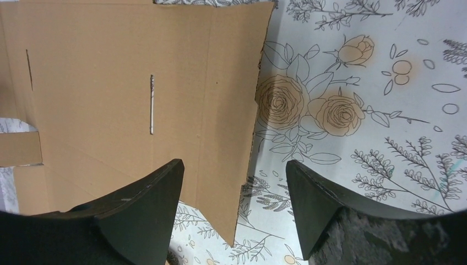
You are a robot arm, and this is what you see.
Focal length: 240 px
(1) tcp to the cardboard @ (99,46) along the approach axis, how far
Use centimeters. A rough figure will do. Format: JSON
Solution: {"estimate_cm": 16}
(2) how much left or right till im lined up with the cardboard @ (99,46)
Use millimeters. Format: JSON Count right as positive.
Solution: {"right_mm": -147}
